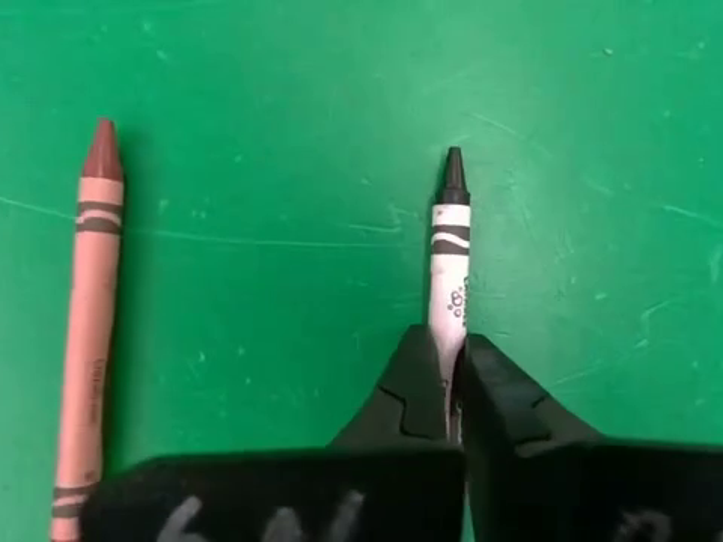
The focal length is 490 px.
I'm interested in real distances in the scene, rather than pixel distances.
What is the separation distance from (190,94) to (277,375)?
66 millimetres

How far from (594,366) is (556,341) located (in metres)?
0.011

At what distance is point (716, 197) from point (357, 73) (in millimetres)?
89

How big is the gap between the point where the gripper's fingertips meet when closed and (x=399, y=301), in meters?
0.016

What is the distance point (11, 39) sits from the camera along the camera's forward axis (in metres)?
0.113

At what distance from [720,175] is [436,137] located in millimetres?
68

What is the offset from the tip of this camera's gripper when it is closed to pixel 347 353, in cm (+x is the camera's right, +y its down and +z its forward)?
(-2.3, -0.1, 0.3)

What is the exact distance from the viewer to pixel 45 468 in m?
0.114

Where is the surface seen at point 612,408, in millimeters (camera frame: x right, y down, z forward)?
(58, 32, 109)

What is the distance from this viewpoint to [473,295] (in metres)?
0.110

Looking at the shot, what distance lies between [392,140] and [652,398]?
8.5 cm

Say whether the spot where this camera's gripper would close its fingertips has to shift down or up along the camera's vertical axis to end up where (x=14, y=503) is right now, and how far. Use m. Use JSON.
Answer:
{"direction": "down", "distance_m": 0.033}

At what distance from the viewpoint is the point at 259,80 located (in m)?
0.111

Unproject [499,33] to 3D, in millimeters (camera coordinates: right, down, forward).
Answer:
(32, -54, 110)

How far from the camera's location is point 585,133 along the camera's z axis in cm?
10.9

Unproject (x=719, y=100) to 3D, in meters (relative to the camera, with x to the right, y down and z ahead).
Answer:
(0.084, -0.040, 0.108)

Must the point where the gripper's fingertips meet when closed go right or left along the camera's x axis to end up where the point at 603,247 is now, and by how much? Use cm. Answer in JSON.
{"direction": "right", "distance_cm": 3.6}

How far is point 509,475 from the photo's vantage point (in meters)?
0.064

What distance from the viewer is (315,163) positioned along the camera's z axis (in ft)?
0.363

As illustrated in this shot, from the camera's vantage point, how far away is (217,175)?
111mm

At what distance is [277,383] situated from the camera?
0.365 ft

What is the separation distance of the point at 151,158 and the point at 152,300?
3.1cm
